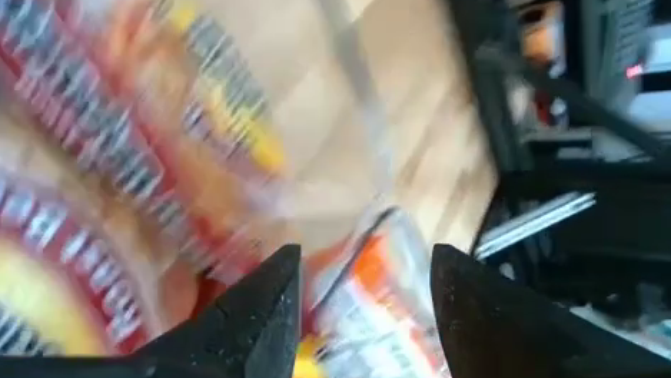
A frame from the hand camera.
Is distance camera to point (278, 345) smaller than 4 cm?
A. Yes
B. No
B
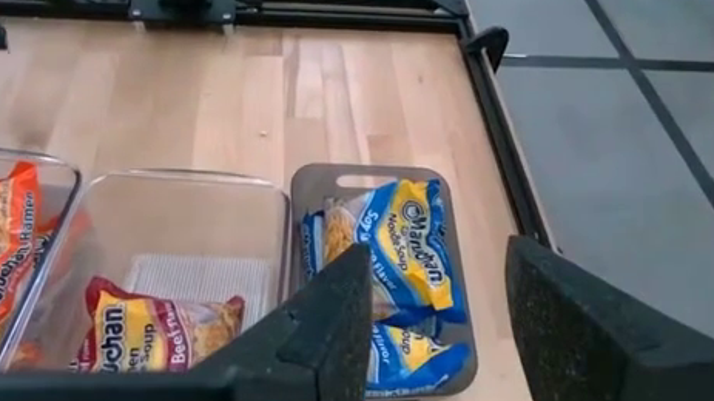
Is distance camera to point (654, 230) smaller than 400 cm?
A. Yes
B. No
A
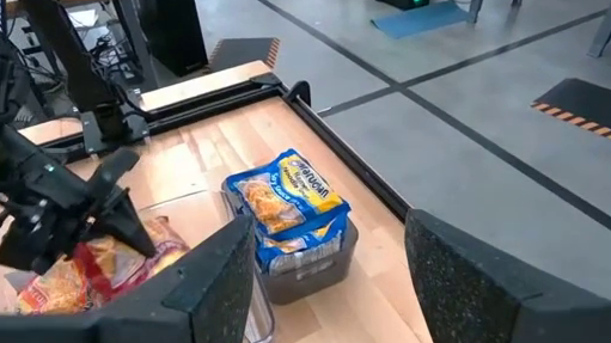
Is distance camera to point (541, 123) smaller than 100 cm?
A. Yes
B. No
B
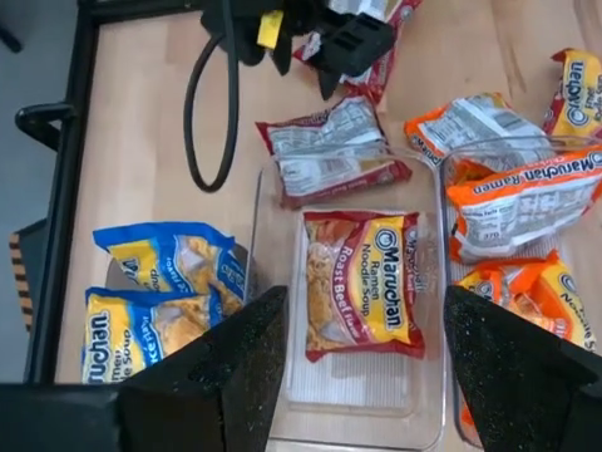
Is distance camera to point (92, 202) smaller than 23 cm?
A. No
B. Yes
A
